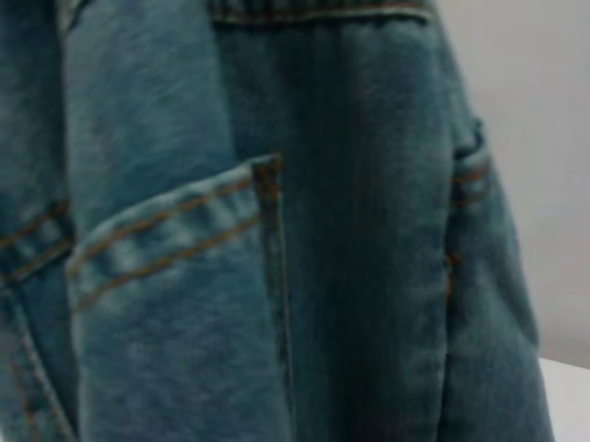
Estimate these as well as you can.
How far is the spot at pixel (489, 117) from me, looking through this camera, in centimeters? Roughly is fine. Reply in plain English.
From the viewpoint of this photo, the spot at pixel (489, 117) is 31 centimeters away.

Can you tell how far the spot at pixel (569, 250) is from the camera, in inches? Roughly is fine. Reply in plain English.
The spot at pixel (569, 250) has a depth from the camera of 13 inches.

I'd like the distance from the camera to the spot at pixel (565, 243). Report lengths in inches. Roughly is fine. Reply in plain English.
The camera is separated from the spot at pixel (565, 243) by 13 inches.

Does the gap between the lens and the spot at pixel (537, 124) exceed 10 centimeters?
yes

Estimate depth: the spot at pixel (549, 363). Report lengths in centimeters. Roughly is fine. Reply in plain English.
Looking through the camera, the spot at pixel (549, 363) is about 35 centimeters away.

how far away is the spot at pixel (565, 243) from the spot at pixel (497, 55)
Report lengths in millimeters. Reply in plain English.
The 3D distance between the spot at pixel (497, 55) and the spot at pixel (565, 243) comes to 113 millimeters.

